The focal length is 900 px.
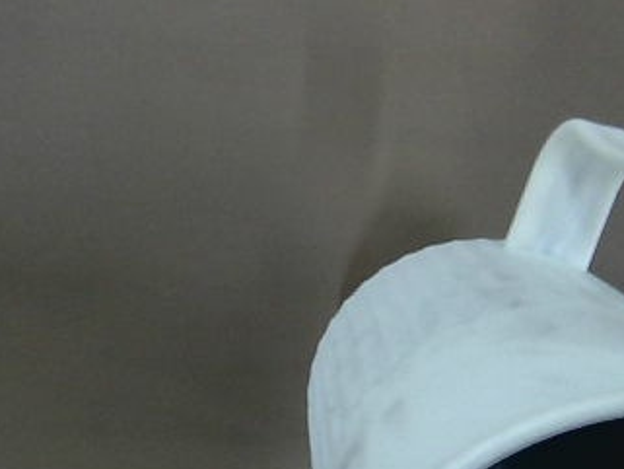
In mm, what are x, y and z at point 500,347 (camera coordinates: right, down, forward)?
(31, 19, 150)

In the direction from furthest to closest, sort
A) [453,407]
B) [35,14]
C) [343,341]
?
[35,14] → [343,341] → [453,407]

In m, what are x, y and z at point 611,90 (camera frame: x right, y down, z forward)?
(0.070, -0.034, 0.218)

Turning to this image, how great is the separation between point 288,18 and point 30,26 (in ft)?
0.196

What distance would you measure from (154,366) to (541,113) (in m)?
0.111

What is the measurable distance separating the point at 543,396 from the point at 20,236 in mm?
133

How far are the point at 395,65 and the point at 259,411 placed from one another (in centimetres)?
9.0

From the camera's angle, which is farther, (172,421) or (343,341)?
(172,421)

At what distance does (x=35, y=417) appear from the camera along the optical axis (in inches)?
8.66

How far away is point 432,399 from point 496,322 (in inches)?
1.00

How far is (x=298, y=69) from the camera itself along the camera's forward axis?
21.0 cm

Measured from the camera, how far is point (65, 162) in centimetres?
21.1

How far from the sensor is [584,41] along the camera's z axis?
8.49 inches

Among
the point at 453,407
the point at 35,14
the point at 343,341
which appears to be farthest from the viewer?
the point at 35,14

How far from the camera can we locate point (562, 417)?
129 millimetres

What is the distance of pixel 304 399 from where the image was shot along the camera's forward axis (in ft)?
0.732

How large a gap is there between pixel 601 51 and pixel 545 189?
41 mm

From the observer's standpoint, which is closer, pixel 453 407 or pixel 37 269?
pixel 453 407

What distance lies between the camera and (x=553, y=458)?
20.1cm

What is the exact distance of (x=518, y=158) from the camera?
0.221m

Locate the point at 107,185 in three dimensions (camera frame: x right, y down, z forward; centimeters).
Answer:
(-4.9, -1.2, 21.2)

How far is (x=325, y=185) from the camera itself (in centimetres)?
21.5
